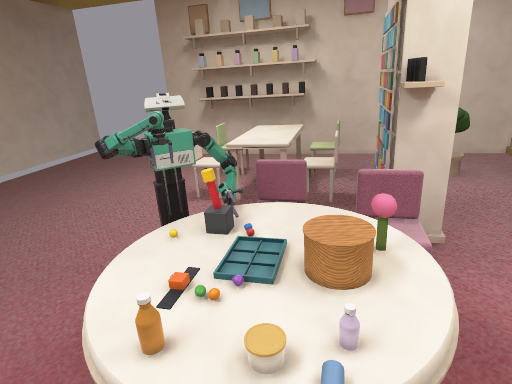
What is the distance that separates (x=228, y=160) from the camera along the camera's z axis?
213.0cm

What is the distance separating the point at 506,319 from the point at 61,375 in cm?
263.1

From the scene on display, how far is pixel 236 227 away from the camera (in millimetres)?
1723

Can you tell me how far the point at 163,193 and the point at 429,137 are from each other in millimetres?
2137

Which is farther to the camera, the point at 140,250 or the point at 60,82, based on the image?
the point at 60,82

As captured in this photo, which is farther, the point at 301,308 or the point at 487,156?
the point at 487,156

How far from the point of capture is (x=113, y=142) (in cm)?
156.8

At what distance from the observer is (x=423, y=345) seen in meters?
0.92

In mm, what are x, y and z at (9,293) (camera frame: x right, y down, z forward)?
(-1948, 802, 2585)

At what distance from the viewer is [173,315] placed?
3.607ft

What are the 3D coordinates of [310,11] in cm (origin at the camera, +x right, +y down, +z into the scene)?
(95.1, -315.1, 570.9)

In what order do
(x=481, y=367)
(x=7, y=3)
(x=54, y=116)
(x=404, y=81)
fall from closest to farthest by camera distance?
(x=481, y=367) → (x=404, y=81) → (x=7, y=3) → (x=54, y=116)

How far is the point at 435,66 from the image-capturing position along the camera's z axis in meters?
2.49

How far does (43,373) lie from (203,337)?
4.737 feet

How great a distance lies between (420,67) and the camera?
7.832 feet

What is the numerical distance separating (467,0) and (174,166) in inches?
92.37

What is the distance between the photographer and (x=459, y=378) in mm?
1648

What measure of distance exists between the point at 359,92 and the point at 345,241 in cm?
542.8

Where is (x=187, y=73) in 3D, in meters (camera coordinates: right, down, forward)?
(-1.387, -2.400, 6.624)

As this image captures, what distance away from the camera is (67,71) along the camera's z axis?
25.264ft

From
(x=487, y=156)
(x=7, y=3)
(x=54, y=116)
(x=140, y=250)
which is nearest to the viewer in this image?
(x=140, y=250)

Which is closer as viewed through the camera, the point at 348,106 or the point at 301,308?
the point at 301,308

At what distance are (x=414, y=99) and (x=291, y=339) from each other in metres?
2.32
